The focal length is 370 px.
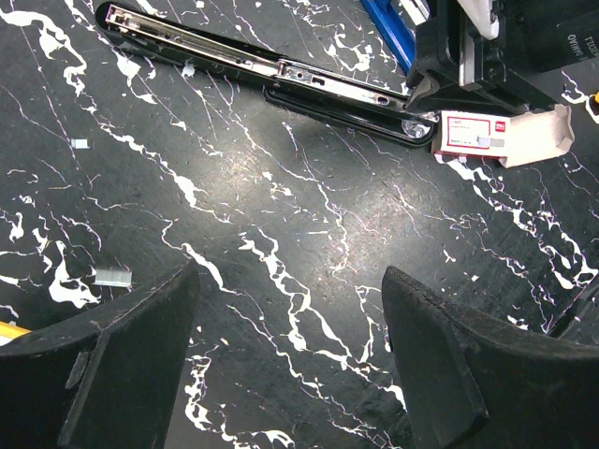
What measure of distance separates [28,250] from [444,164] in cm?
36.5

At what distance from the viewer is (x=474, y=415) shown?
7.1 cm

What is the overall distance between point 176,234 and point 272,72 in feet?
0.50

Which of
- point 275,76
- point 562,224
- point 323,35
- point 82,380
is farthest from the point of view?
point 562,224

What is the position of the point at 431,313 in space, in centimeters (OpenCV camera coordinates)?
(3.6, 2.2, 9.3)

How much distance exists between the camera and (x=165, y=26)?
28.0 cm

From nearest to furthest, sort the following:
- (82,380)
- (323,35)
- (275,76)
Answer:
(82,380) → (275,76) → (323,35)

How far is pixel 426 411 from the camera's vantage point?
0.10 metres

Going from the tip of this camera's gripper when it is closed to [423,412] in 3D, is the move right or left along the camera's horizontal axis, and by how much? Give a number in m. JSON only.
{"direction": "right", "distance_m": 0.037}

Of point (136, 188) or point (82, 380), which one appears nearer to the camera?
point (82, 380)

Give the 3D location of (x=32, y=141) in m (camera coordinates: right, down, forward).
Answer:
(-0.208, -0.068, 0.290)

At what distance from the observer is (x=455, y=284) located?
1.133 feet

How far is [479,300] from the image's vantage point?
0.35 meters

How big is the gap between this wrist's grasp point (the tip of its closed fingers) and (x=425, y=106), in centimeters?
17.6

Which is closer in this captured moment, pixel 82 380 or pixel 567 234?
pixel 82 380

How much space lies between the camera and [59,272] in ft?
0.97

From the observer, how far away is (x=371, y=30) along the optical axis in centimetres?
32.7

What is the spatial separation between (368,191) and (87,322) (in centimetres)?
27.8

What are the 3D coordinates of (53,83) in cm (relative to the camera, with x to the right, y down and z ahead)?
(-19.2, -11.5, 29.1)

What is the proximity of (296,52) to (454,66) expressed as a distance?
18.9 centimetres

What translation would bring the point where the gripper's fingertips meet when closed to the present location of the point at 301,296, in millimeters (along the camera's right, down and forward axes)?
(10, 43, 175)

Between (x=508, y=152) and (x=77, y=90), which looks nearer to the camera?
(x=77, y=90)

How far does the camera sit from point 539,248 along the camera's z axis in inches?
14.08

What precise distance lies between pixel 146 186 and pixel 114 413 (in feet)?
0.81

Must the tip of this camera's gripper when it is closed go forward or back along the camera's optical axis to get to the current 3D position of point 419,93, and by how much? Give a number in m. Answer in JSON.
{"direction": "forward", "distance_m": 0.086}

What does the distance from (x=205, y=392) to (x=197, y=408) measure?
1.5 centimetres

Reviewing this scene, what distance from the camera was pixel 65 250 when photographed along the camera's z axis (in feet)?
0.97
